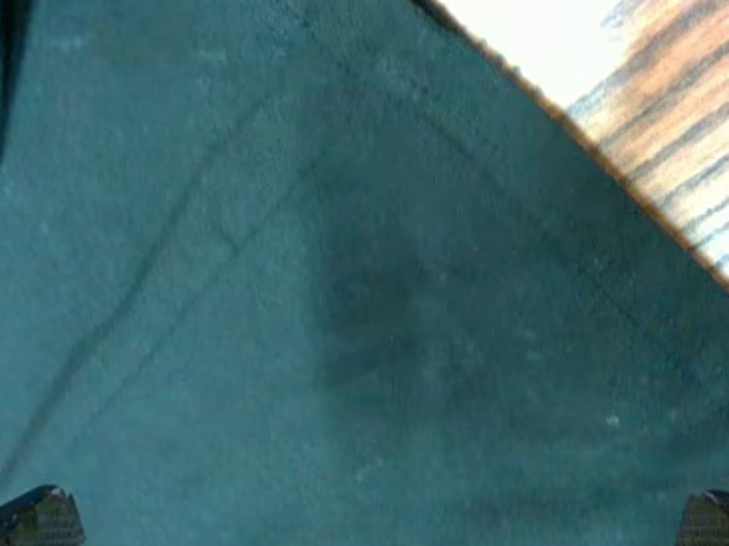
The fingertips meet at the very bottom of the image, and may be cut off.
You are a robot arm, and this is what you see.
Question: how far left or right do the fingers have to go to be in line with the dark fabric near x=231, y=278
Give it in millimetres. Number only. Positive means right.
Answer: -40

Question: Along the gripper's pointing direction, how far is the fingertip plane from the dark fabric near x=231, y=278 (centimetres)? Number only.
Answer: 8.7

